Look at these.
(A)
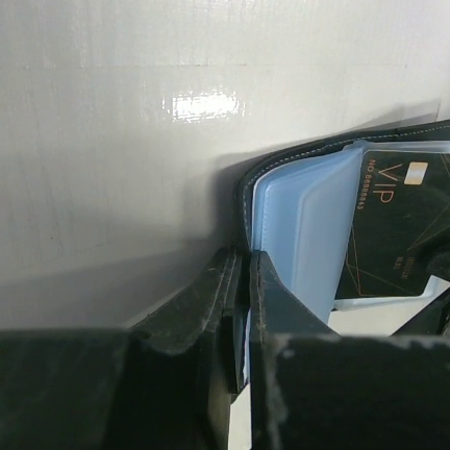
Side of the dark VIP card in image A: right.
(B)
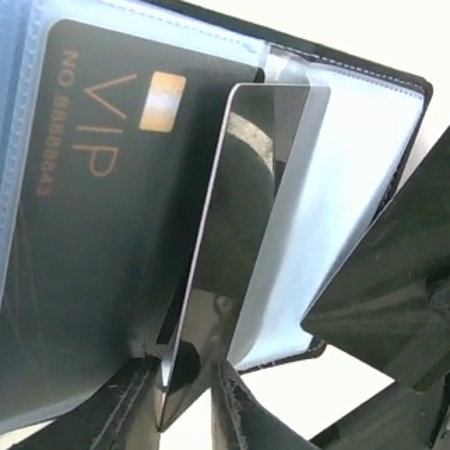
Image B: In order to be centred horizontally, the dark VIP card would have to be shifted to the right.
